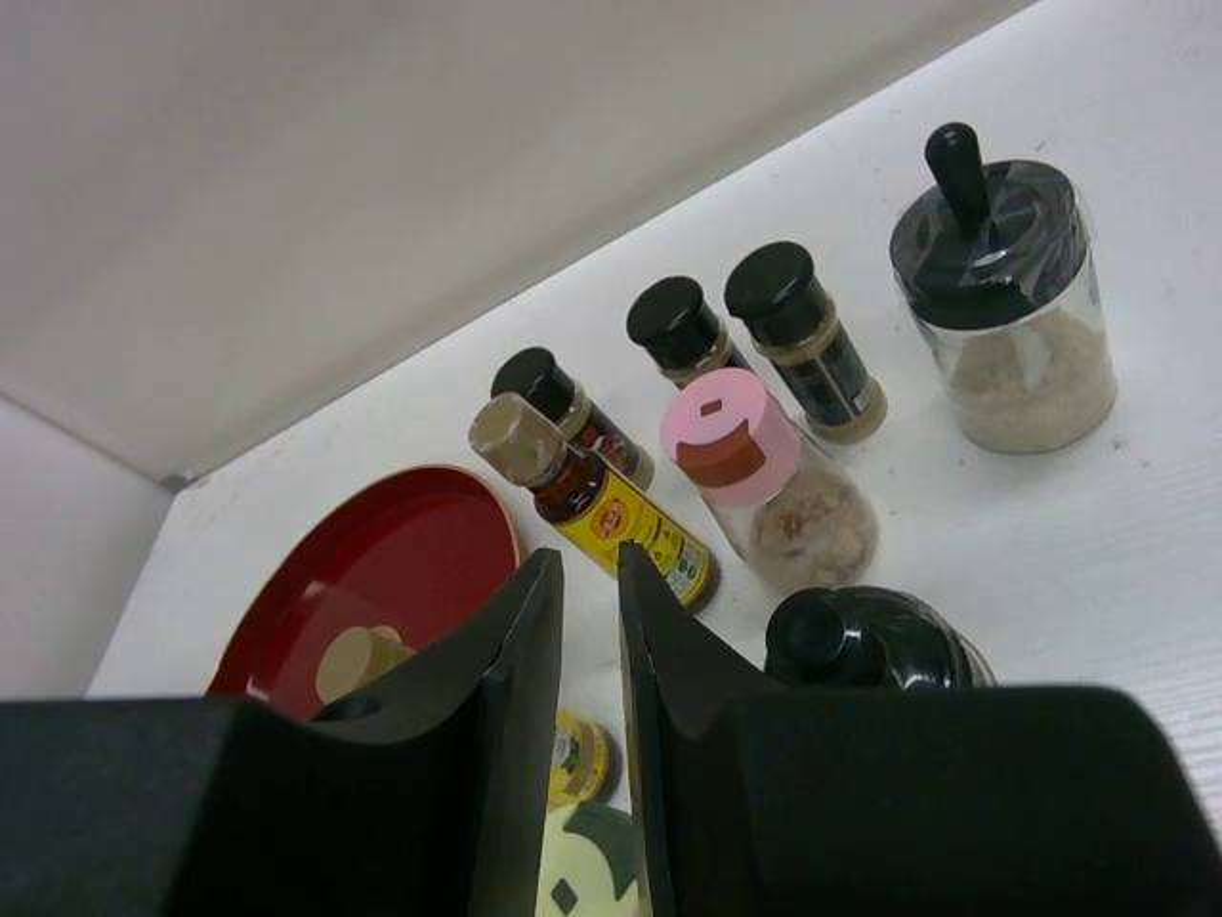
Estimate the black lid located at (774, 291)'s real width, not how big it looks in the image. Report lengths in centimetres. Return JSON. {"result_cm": 4.5}
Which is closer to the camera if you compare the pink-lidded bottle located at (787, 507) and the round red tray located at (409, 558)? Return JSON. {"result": "pink-lidded bottle"}
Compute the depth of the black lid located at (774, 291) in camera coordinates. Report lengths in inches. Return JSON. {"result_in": 12.3}
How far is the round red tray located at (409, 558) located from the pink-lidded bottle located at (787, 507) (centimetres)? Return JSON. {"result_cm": 32.3}
